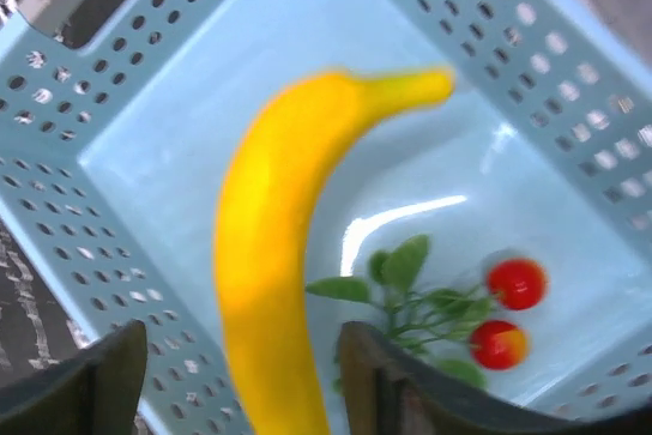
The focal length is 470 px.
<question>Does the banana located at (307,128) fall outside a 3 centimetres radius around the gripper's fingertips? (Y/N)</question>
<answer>Y</answer>
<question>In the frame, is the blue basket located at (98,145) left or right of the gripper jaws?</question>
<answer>Left</answer>
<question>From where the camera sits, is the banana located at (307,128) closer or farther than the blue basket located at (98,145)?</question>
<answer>Closer</answer>
